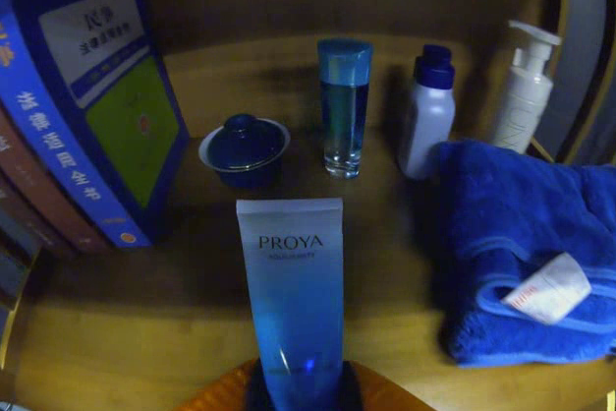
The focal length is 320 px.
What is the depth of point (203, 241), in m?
0.248
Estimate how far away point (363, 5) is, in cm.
21.1
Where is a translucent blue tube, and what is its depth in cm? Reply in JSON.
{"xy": [292, 227], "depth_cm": 9.7}
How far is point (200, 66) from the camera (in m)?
0.269
